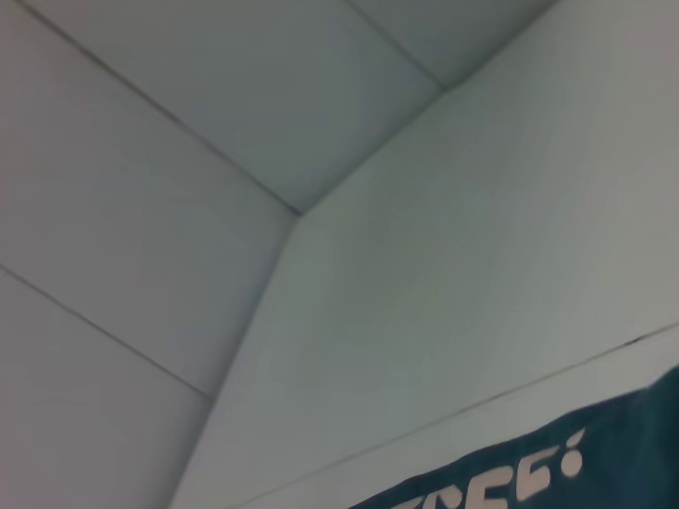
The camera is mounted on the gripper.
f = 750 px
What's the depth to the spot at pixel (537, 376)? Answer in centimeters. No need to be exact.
50 centimeters
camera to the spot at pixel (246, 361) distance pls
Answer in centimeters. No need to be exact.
106 centimeters
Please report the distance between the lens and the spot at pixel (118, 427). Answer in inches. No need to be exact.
39 inches
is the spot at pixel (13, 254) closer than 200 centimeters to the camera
yes
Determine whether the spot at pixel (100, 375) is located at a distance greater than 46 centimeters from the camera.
yes
